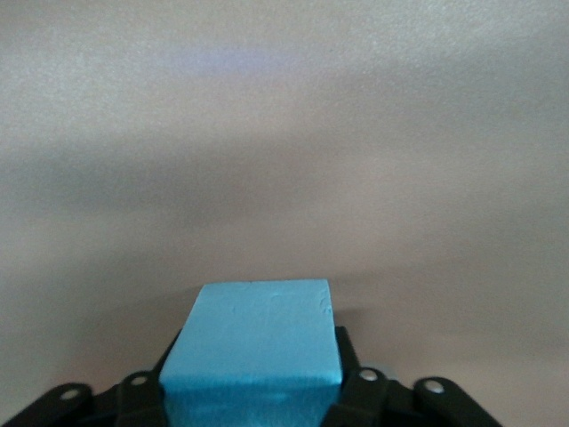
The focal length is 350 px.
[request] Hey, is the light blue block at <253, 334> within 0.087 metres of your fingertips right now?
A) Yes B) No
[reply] A) Yes
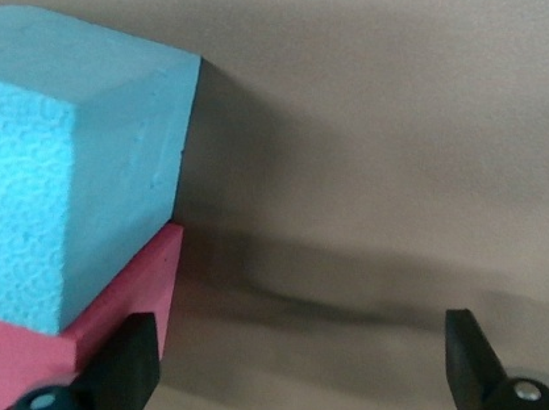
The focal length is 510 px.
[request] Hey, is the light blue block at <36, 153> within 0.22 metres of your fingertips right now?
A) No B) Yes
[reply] B) Yes
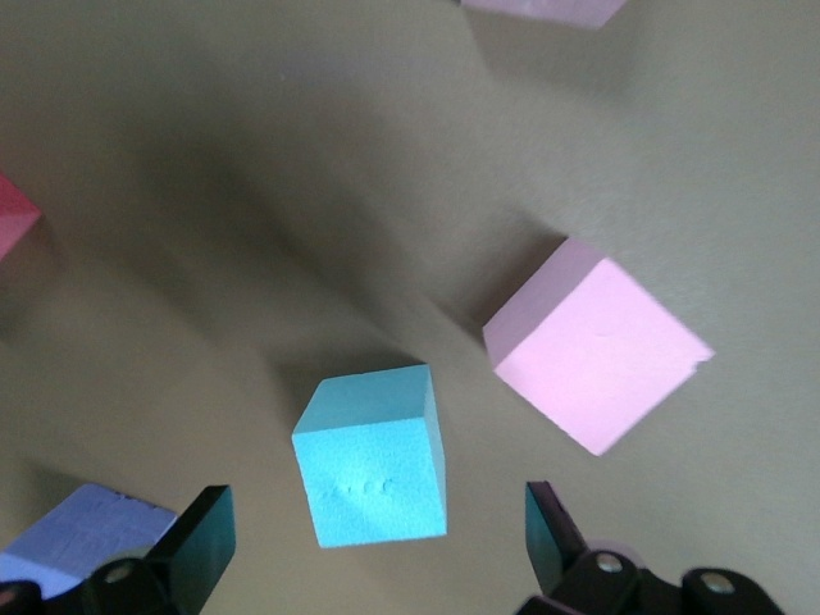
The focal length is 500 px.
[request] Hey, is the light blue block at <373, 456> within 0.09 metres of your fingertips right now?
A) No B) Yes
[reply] B) Yes
